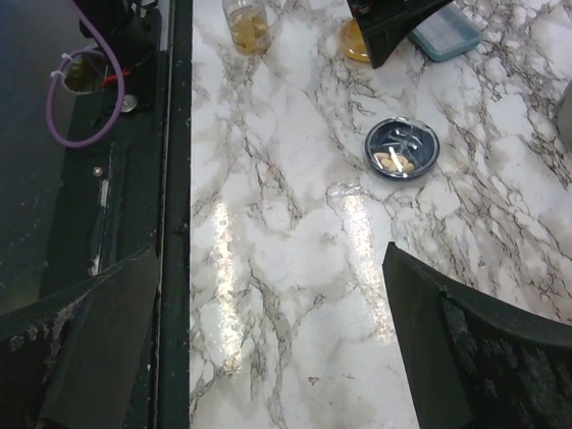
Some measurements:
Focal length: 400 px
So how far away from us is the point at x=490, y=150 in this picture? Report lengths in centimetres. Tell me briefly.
The z-distance from the camera to the point at x=490, y=150 is 41.4cm.
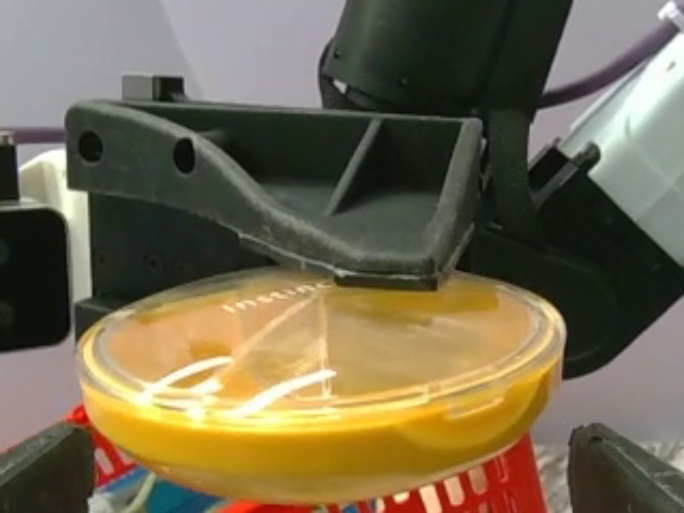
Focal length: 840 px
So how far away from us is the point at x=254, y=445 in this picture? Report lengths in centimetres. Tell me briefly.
The z-distance from the camera to the point at x=254, y=445 is 10.2cm.
